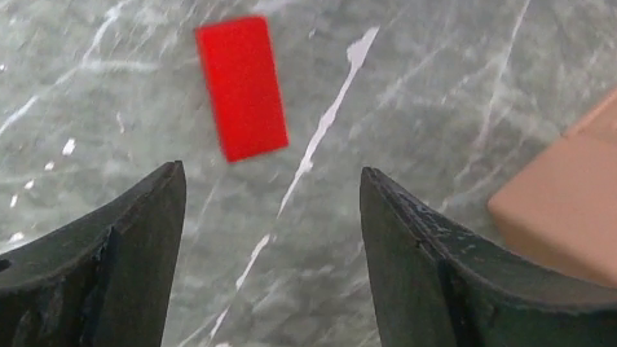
### Can u tell how long the red block is
I make the red block about 5.8 cm.

### What's the actual width across the red block?
About 2.9 cm.

### i need the depth for the red block
Around 20.6 cm.

